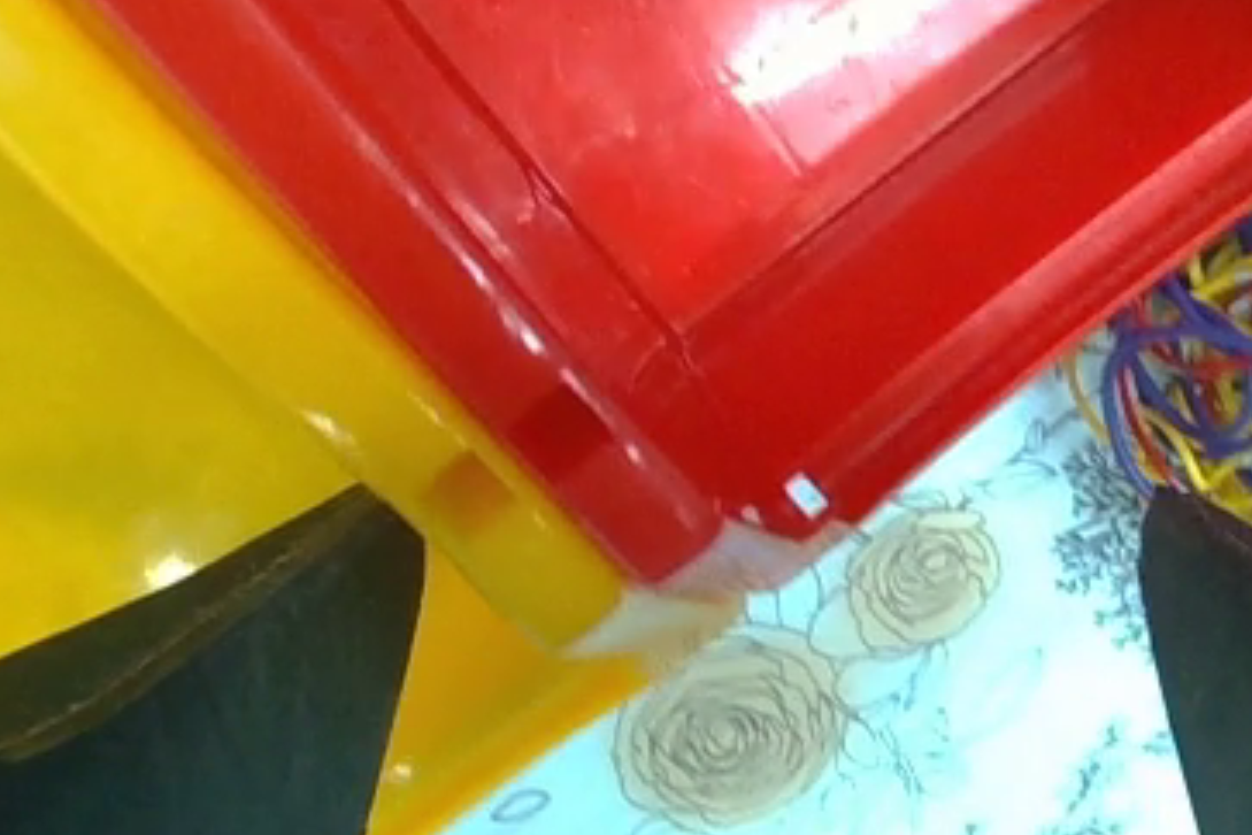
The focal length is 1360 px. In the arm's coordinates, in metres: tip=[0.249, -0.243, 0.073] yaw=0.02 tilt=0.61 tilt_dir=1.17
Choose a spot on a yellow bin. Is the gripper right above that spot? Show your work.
Yellow bin: at (36, 367)
Going straight down, the gripper lands at: (763, 490)
Offset right in the picture ≈ -0.085 m
Offset up in the picture ≈ 0.008 m
Picture right, in the arm's axes = (cos(yaw), sin(yaw)) = (cos(0.02), sin(0.02)) = (1.000, 0.020)
Picture up, in the arm's axes = (-sin(yaw), cos(yaw)) = (-0.020, 1.000)
Move = offset right * picture right + offset up * picture up = -0.085 * (1.000, 0.020) + 0.008 * (-0.020, 1.000) = (-0.085, 0.006) m
Goal = tip + move = (0.249, -0.243) + (-0.085, 0.006) = (0.164, -0.237) m
Distance to move = sqrt((-0.085)^2 + 0.006^2) = 0.085 m
Lined up (within 0.02 m)? 0.085 >= 0.02, so no
